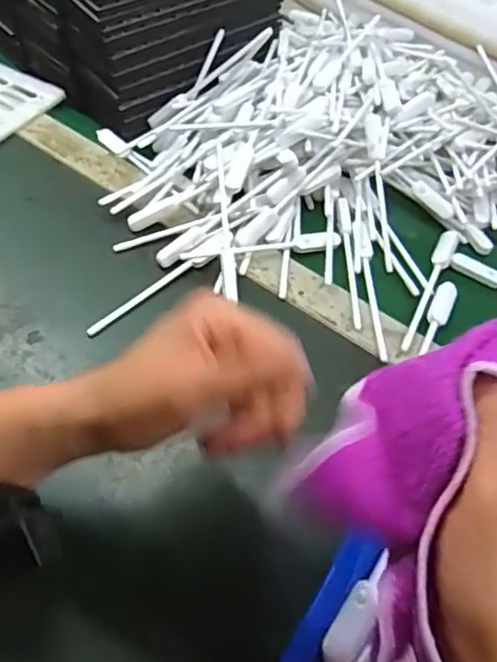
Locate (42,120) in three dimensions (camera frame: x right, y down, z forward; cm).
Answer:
(-20.6, -21.3, 57.4)

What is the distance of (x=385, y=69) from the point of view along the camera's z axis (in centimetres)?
56.5

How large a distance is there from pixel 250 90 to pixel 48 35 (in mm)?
205

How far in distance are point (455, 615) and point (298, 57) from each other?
49.4cm

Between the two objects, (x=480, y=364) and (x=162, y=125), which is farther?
(x=162, y=125)

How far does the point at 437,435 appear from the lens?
0.25 meters

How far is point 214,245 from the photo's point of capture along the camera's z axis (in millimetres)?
505

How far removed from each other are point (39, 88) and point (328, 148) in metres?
0.31

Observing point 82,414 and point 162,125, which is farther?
point 162,125

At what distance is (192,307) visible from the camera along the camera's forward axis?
301 millimetres

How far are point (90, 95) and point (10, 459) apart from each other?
386 mm

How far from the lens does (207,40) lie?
0.54 m

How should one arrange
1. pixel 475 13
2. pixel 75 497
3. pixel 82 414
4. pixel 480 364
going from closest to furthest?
pixel 480 364 → pixel 82 414 → pixel 75 497 → pixel 475 13

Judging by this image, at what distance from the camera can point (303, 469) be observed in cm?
25.4

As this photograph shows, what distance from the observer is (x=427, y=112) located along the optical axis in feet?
1.79

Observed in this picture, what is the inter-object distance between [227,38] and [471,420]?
1.488 feet

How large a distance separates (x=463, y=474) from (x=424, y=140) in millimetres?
393

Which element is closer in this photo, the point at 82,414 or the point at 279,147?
the point at 82,414

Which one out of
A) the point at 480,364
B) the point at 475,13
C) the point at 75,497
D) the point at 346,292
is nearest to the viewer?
the point at 480,364

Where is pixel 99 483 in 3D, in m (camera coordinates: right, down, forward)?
(-0.095, 0.093, 0.397)

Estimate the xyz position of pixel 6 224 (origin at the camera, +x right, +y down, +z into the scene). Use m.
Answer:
(-0.204, -0.092, 0.494)

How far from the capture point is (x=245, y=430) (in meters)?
0.29

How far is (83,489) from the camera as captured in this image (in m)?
0.39
